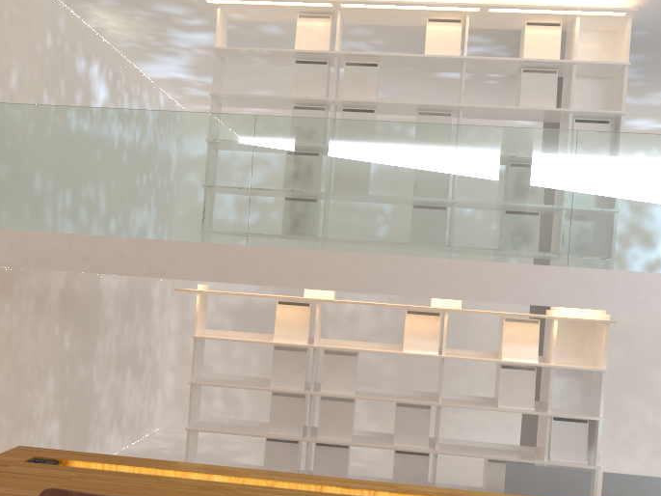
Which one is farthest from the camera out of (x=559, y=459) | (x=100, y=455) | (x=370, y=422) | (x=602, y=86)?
(x=370, y=422)

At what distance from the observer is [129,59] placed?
26.9ft

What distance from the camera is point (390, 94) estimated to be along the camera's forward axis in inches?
353

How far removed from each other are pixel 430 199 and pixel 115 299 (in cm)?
435

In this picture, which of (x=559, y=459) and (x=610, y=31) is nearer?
(x=559, y=459)

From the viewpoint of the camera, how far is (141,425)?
9.38 metres

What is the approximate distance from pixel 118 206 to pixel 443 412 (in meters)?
5.99

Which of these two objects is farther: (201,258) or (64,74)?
(64,74)

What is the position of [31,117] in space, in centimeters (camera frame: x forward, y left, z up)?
(511, 180, 79)

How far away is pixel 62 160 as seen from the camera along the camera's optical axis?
508 cm

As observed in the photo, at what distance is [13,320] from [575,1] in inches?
177

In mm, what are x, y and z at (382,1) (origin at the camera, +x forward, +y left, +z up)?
(5938, -348, 1676)

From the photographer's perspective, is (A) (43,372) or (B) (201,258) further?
(A) (43,372)

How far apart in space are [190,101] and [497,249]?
5991 mm

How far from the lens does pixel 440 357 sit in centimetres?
588

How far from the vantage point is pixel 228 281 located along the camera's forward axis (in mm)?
4857

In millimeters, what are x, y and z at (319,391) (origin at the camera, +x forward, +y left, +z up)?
(6055, 79, -1020)

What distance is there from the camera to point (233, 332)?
20.9ft

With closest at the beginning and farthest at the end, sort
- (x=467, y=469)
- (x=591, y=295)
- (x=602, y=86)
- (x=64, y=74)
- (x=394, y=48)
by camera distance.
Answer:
(x=591, y=295) < (x=602, y=86) < (x=64, y=74) < (x=394, y=48) < (x=467, y=469)

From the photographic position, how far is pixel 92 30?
23.8ft

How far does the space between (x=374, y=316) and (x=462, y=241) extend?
531 cm

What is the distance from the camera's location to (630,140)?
4836mm

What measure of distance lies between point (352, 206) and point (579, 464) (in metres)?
2.46
